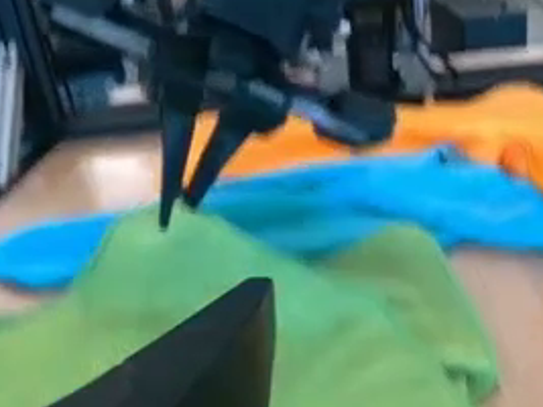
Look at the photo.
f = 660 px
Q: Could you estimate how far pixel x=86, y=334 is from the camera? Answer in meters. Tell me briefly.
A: Pixel x=86, y=334 has a depth from the camera of 0.411 m.
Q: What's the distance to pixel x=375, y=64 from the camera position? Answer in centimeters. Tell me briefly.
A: Seen from the camera, pixel x=375, y=64 lies at a depth of 68.0 cm.
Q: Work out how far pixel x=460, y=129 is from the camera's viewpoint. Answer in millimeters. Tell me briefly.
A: The depth of pixel x=460, y=129 is 558 mm.
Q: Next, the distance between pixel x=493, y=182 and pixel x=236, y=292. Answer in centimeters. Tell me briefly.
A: The distance from pixel x=493, y=182 to pixel x=236, y=292 is 40.6 cm.
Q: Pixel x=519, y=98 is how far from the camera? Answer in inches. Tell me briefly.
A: Pixel x=519, y=98 lies at roughly 24.7 in from the camera.
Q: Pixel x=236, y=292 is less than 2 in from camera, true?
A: No
